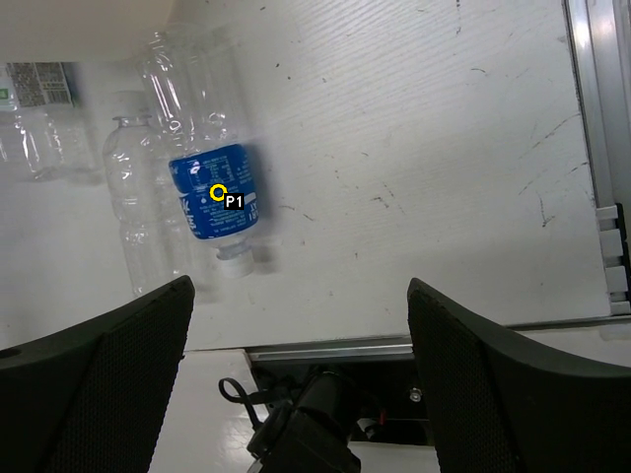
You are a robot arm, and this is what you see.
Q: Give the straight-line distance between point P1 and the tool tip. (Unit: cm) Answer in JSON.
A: {"value_cm": 18.4}
